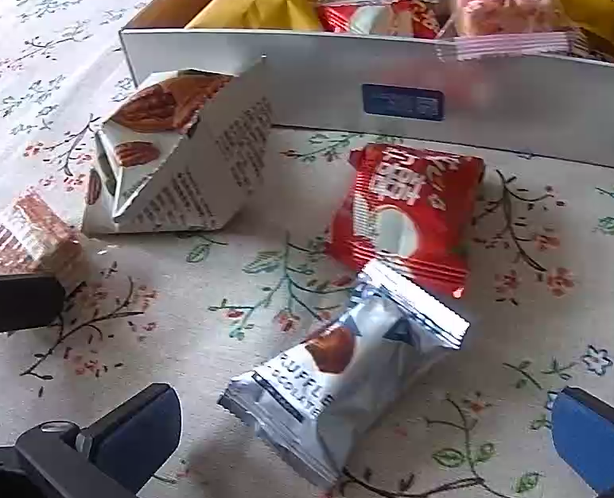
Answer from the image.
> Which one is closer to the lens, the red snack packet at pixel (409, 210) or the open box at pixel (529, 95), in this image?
red snack packet
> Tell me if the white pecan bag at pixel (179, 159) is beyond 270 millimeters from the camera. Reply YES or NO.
NO.
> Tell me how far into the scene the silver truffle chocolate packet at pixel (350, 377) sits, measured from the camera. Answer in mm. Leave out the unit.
145
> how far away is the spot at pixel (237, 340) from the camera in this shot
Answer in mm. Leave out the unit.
180
